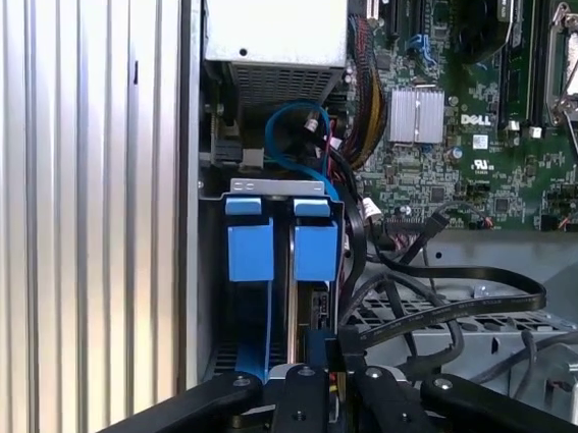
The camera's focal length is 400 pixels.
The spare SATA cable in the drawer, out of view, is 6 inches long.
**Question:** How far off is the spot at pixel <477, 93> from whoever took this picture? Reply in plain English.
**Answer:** Estimated at 32.9 cm.

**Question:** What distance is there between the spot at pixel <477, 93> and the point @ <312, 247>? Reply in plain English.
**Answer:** I'd say 23.2 cm.

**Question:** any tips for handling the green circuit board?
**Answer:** Ground yourself and hold it by the edges.

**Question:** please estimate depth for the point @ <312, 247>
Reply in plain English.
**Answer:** It's roughly 19.0 cm from the lens.

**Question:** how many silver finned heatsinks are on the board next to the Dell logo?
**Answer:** There is one silver finned heatsink next to the logo.

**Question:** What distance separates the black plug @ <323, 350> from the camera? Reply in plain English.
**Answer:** The depth is 15.2 cm.

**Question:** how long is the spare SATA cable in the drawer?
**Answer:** The spare SATA cable is 6 inches long.

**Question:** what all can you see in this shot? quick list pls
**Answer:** An open Dell computer chassis with a green circuit board, a silver metal box, a heatsink, blue plastic tabs, cables, a black gripper and a ribbed metallic panel at the left.

